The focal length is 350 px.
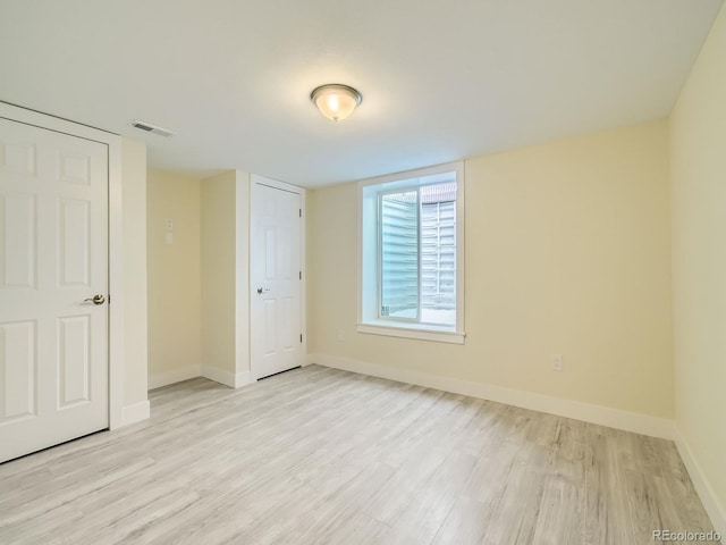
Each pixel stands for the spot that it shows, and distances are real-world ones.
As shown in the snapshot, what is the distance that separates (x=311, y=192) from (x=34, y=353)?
9.88 ft

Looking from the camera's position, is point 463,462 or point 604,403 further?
point 604,403

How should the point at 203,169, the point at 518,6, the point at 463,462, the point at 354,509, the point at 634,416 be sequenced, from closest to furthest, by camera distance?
the point at 518,6 → the point at 354,509 → the point at 463,462 → the point at 634,416 → the point at 203,169

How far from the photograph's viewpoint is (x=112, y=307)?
2.55 metres

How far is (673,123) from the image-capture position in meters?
2.24

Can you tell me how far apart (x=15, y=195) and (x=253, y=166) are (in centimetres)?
174

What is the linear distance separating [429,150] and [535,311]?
162 centimetres

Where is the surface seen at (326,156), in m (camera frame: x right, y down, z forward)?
(-0.33, -1.03, 3.11)

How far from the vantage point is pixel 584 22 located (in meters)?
1.46

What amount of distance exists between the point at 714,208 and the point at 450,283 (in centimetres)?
223

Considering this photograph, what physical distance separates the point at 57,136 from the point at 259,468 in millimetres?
2489

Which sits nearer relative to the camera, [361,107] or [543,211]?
[361,107]

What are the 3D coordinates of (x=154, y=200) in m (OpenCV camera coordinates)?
(-2.07, -0.71, 3.47)

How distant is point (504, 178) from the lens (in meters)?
3.05

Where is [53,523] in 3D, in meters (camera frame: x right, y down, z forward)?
(-1.41, 1.15, 1.60)

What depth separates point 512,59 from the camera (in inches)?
67.2

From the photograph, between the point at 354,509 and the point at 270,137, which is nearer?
the point at 354,509

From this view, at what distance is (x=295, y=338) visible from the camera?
4164 millimetres

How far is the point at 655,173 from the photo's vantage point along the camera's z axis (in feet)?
7.91

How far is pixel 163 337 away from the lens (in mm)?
3566

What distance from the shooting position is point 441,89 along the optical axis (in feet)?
6.48

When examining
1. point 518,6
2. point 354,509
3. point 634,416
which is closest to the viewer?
point 518,6

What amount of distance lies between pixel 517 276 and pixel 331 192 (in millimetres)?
2338
